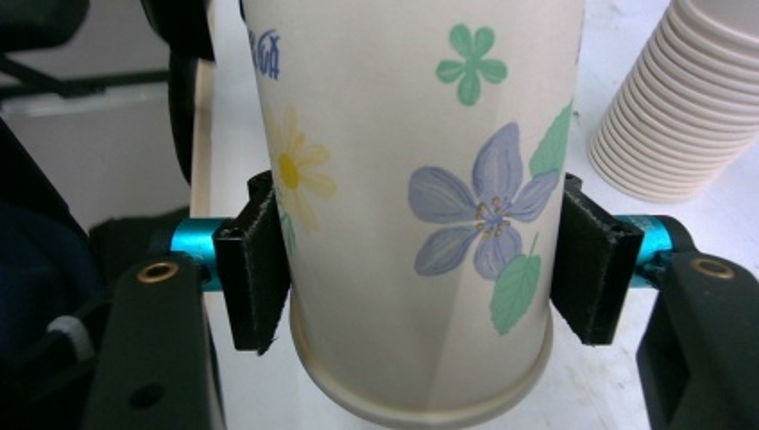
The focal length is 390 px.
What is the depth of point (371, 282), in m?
0.072
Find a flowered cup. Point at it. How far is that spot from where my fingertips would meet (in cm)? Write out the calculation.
Where the fingertips would meet: pixel (409, 237), depth ≈ 11.2 cm
Flowered cup: pixel (417, 90), depth ≈ 5.7 cm
Ahead = object depth - fingertip depth = 5.7 - 11.2 = -5.5 cm
Right of the fingertips ≈ -0.3 cm
Down from the fingertips ≈ -2.5 cm
Distance = sqrt(ahead^2 + right^2 + down^2) = sqrt((-5.5)^2 + (-0.3)^2 + (-2.5)^2) = 6.0 cm
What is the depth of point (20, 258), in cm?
26.4
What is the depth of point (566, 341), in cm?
18.6
